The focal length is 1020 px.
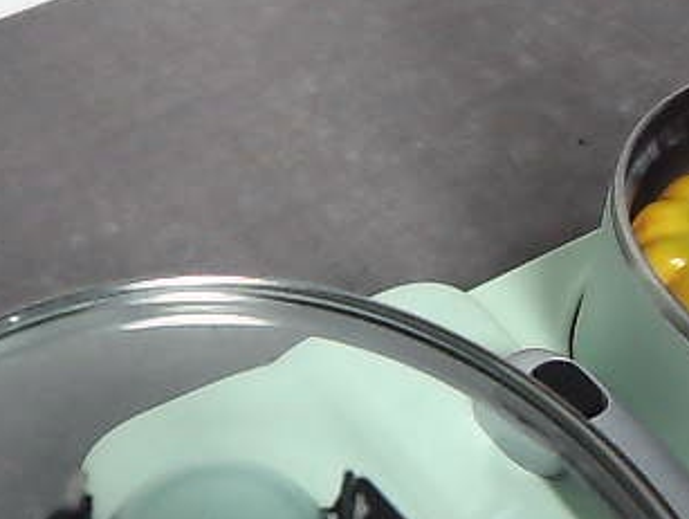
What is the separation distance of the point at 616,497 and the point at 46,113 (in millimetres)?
484

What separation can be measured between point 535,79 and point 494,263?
142 mm

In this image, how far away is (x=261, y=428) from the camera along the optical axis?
0.19 metres

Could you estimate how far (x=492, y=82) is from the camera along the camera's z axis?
1.978 feet

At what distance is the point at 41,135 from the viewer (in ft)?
1.88

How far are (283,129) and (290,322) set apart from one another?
392 millimetres

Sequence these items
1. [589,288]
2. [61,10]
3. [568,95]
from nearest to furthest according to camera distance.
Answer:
[589,288] < [568,95] < [61,10]

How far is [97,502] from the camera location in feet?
0.36

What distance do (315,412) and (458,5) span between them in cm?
49.8

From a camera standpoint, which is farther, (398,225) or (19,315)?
(398,225)

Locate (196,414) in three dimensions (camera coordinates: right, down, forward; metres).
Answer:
(-0.028, 0.030, 0.192)

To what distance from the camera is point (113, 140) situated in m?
0.57

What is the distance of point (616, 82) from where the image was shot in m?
0.60

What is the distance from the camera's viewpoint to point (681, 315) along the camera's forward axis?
31.9cm

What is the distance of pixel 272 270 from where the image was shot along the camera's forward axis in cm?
51.0

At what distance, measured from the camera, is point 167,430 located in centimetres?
19.0

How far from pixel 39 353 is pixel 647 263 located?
0.22 m

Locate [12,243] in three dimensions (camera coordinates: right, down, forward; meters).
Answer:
(-0.174, -0.008, 0.519)

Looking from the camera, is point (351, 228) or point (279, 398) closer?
point (279, 398)

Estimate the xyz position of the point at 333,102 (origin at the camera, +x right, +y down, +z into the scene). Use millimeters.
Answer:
(-7, -91, 593)

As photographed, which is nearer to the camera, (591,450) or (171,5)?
(591,450)

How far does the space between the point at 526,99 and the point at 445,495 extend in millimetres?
438

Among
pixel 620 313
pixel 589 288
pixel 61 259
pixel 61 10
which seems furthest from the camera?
pixel 61 10
